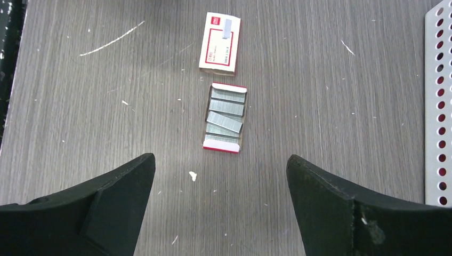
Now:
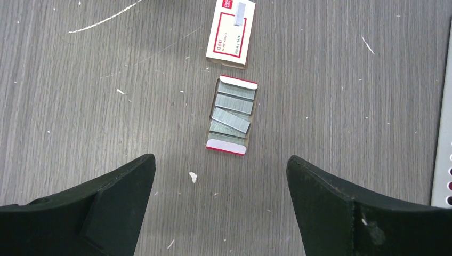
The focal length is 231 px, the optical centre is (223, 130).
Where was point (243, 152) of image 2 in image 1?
[237, 150]
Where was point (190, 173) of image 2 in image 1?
[190, 172]
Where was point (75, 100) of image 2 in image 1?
[86, 112]
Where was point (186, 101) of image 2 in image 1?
[183, 108]
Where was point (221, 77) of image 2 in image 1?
[213, 84]
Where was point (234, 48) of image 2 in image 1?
[223, 58]
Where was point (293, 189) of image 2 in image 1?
on the gripper
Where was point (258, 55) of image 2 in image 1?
[246, 63]
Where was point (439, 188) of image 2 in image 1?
[431, 175]
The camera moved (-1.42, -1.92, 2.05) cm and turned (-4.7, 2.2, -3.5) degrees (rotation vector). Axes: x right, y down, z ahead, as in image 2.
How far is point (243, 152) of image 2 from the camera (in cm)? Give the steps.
Same point in image 1: (237, 150)
Lens distortion: small
With the camera's turn undone = (237, 150) rotated by (4.7, -2.2, 3.5) degrees = (227, 132)
Parallax in y = 132 − 152 = -20 px
Pixels from centre = 132 − 130 = 2 px
Depth = (focal length × move down − pixels from centre × move ahead) ÷ parallax = (231 × (-1.92) − 2 × 2.05) ÷ (-20) = (-443.52 − 4.1) ÷ (-20) = -447.62 ÷ (-20) = 22.4 cm
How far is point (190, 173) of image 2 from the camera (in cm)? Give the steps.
Same point in image 1: (190, 172)
Lens distortion: small
With the camera's turn undone = (190, 172) rotated by (4.7, -2.2, 3.5) degrees = (179, 151)
Parallax in y = 151 − 173 = -22 px
Pixels from centre = 151 − 130 = 21 px
Depth = (focal length × move down − pixels from centre × move ahead) ÷ parallax = (231 × (-1.92) − 21 × 2.05) ÷ (-22) = (-443.52 − 43.05) ÷ (-22) = -486.57 ÷ (-22) = 22.1 cm
